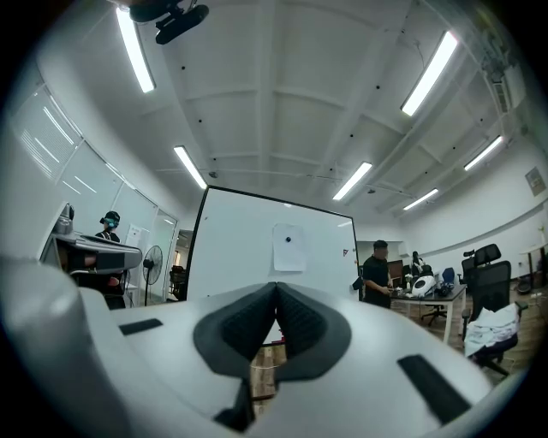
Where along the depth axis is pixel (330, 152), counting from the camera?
2.81 meters
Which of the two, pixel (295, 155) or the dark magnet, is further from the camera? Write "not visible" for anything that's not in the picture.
pixel (295, 155)
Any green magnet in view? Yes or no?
no
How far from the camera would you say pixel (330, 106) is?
1.90 meters
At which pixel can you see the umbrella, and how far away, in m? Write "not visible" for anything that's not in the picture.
not visible
